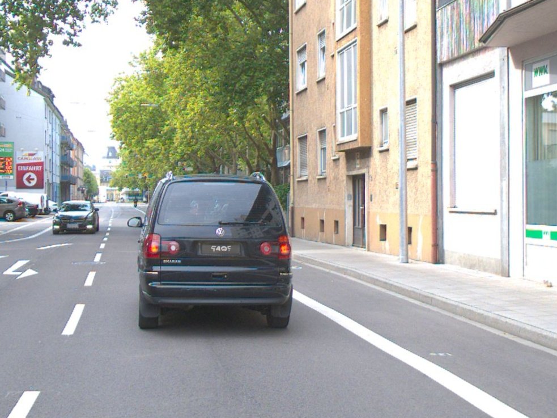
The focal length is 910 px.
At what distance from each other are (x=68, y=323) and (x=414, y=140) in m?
11.4

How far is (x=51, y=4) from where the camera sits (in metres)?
50.6

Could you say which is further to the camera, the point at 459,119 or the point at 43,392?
the point at 459,119

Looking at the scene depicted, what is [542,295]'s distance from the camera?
12.8m

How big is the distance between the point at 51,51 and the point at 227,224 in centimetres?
4622

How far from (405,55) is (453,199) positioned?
4.05 m

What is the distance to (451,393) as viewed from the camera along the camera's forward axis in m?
7.15

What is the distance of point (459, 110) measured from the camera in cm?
1820

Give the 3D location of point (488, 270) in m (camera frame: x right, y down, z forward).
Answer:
(3.78, 1.05, 16.49)

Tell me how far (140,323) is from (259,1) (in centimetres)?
3401

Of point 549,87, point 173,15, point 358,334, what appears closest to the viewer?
point 358,334

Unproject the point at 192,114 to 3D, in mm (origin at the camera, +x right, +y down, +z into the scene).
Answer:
(-5622, -5914, 59942)

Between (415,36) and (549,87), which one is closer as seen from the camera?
(549,87)

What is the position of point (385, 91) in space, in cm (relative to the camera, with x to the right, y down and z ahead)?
(261, -274, 2246)

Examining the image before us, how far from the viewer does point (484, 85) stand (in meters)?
16.9

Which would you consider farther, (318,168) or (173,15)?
(173,15)

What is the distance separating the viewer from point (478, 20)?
16.5m

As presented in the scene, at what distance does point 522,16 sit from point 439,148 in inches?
231

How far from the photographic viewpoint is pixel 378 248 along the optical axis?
911 inches

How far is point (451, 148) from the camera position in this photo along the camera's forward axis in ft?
60.0

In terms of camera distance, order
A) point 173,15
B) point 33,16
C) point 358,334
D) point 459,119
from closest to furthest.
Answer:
point 358,334 < point 459,119 < point 173,15 < point 33,16

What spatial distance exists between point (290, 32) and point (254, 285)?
24.9m

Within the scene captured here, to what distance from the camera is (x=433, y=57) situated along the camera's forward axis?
61.9 ft
